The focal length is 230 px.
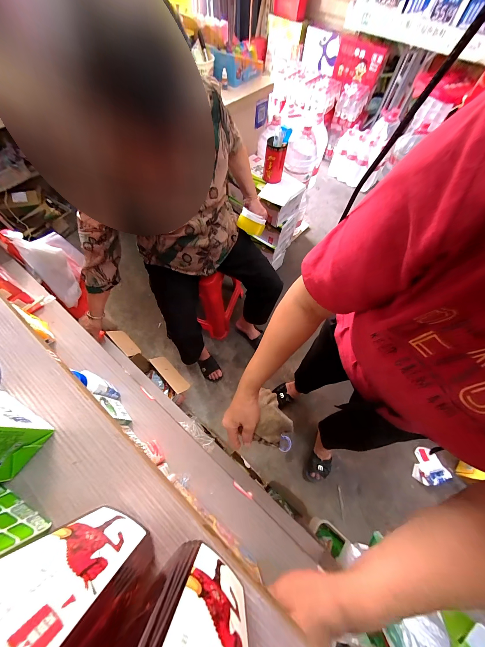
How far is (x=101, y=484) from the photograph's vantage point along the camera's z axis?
0.597 feet

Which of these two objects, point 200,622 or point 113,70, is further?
point 113,70

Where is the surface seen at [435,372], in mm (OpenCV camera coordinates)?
(193, 49, 232)

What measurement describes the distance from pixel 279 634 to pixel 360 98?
2.475 meters

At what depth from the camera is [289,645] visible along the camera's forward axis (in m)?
0.151

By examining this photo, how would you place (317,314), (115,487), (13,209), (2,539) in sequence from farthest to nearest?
1. (13,209)
2. (317,314)
3. (115,487)
4. (2,539)

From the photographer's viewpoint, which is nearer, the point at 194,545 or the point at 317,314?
the point at 194,545

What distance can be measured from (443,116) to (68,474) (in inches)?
96.94

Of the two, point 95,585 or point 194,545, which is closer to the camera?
point 95,585

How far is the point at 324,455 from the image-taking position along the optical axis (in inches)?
41.87

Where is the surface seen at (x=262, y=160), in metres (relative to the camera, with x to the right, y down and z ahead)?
(0.096, -0.804, 1.136)

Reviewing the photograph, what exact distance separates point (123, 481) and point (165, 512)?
0.135 feet

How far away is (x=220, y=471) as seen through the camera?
46.6 cm

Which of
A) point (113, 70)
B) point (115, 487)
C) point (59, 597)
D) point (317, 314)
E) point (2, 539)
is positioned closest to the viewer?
point (59, 597)

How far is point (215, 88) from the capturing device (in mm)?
554

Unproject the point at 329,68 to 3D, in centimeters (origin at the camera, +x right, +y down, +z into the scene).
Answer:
(66.0, -192.4, 174.4)

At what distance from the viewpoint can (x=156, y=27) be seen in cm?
34.8

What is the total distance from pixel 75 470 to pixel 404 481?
4.629 ft

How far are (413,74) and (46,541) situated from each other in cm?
296.1

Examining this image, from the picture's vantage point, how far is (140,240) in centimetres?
77.3

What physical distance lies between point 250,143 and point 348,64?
125.6cm

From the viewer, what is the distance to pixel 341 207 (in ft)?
5.956

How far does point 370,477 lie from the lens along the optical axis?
1.089 meters
